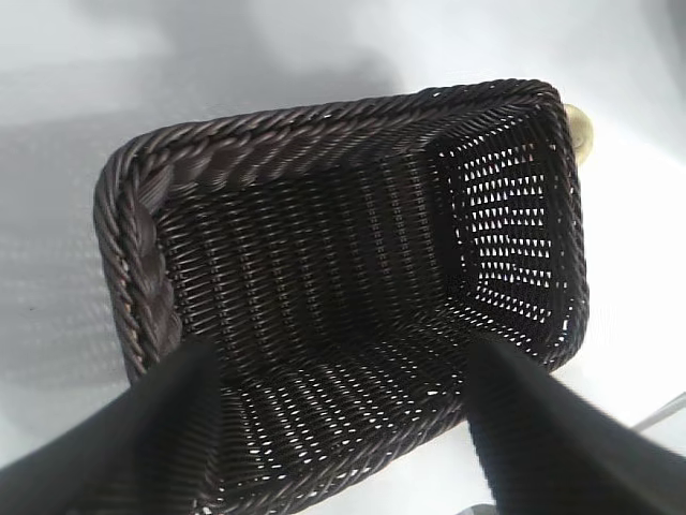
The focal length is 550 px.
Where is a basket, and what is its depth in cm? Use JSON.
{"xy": [344, 244], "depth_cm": 38.2}
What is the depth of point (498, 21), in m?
0.452
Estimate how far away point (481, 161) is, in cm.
39.1
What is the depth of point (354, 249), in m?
0.386
